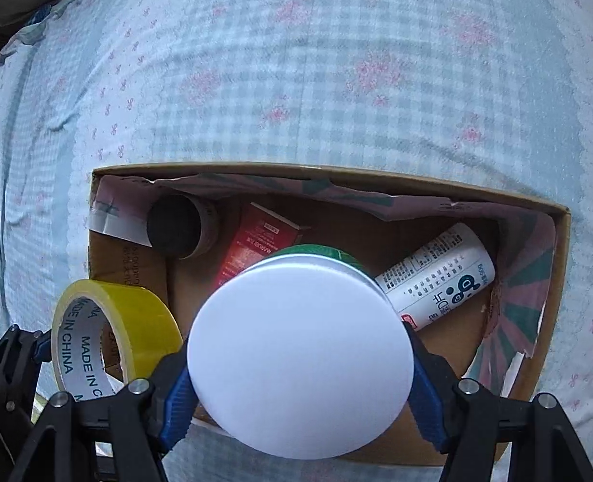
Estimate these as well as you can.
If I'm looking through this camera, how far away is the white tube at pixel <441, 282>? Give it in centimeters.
17.0

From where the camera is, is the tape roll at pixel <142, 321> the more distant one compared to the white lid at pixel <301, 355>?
yes

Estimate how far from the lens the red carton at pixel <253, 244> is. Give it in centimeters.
21.4

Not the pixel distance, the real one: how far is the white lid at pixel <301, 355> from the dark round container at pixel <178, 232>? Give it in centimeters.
18.7

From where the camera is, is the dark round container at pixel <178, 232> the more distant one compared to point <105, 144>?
no

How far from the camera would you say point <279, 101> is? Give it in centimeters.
23.9

